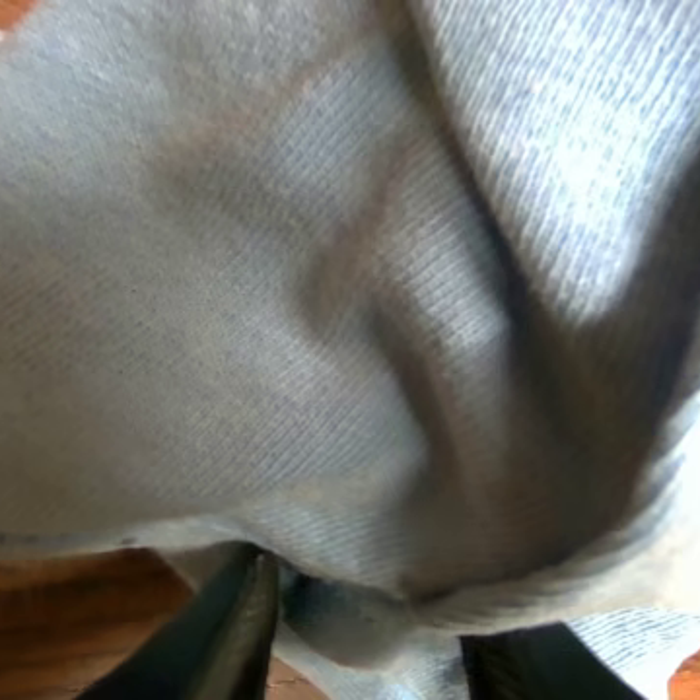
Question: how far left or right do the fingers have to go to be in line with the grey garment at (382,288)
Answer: 0.2 centimeters to the right

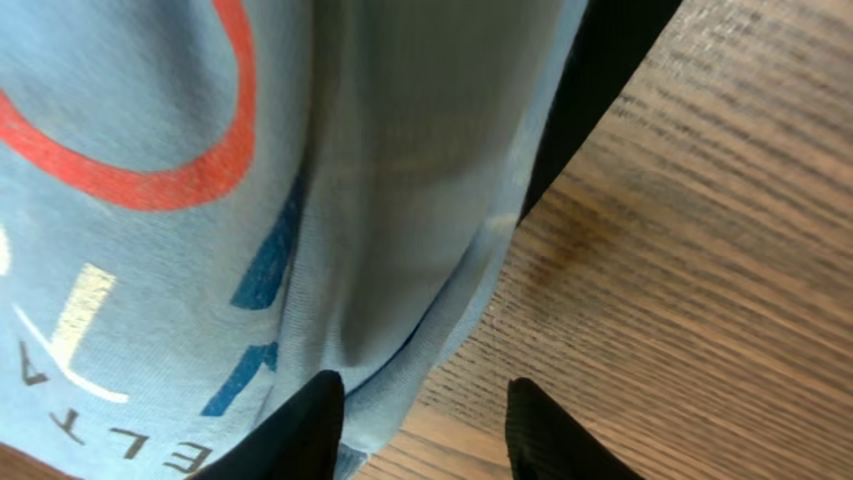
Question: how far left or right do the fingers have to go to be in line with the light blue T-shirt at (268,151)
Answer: 2.7 centimeters to the left

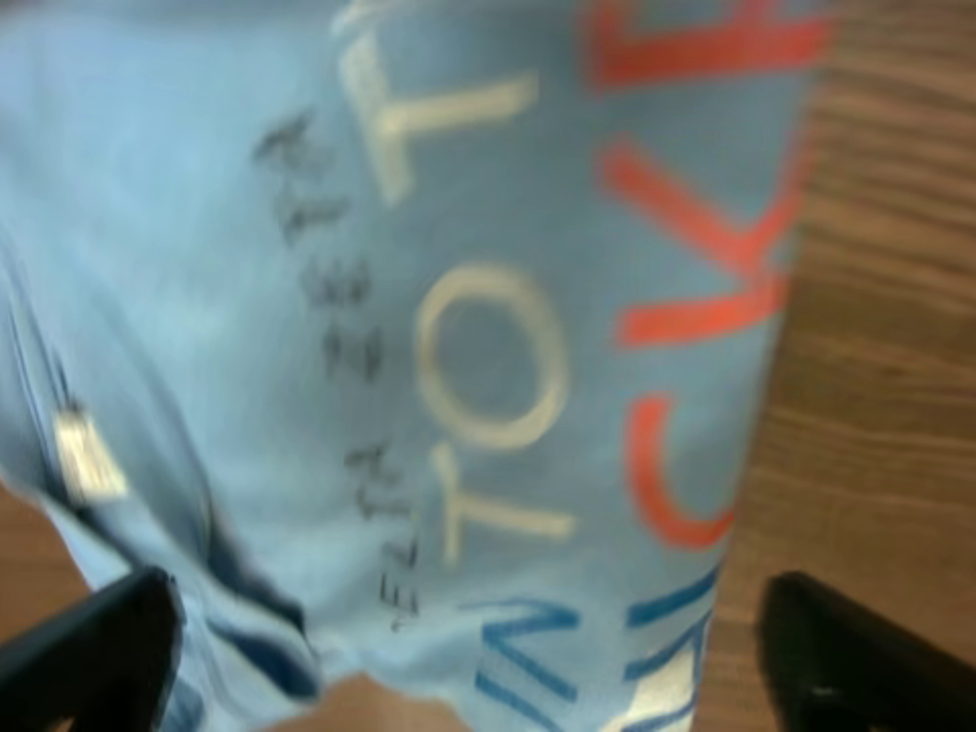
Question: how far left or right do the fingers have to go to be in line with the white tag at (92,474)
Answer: 12.9 centimeters to the left

